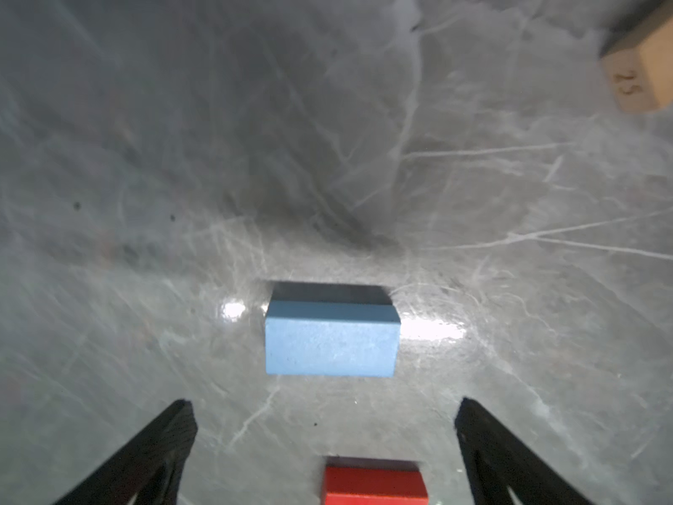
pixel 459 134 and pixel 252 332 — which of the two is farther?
pixel 252 332

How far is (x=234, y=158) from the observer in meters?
0.114

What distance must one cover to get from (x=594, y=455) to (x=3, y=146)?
1.108 ft

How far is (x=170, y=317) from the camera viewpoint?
13.4cm

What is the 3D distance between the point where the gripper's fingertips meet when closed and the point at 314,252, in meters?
0.061

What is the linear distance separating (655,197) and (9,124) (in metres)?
0.269

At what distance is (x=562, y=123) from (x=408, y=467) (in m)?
0.188

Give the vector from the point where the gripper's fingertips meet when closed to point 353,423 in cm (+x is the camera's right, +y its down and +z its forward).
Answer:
(1.0, 4.0, 6.5)

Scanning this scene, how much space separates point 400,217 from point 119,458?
11.6 centimetres

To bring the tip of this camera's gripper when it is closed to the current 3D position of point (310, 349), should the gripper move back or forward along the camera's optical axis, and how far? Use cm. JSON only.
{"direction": "forward", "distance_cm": 3.1}

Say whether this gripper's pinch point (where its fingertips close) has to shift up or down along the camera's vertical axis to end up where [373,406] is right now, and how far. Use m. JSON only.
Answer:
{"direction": "down", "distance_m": 0.029}

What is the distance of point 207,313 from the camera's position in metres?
0.135

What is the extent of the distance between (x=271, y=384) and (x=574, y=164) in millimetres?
171

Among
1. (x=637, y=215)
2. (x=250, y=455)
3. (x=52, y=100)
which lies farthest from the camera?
(x=250, y=455)

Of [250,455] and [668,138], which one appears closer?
[668,138]

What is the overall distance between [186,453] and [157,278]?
71 mm

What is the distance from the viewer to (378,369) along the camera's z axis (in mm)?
130

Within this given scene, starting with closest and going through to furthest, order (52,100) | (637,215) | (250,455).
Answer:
(52,100) < (637,215) < (250,455)

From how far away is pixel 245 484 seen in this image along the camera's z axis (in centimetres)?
17.0

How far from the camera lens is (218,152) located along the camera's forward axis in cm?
11.3

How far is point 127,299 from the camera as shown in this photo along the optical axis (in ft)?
0.427

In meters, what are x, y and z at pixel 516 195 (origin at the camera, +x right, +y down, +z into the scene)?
(0.078, -0.023, 0.124)

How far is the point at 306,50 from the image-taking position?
4.09 inches

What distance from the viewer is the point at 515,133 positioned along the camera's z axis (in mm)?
116

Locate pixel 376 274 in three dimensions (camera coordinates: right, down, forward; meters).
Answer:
(0.019, 0.010, 0.133)

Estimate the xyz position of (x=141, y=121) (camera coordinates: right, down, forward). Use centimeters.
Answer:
(-7.5, -4.7, 10.8)

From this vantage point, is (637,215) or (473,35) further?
(637,215)
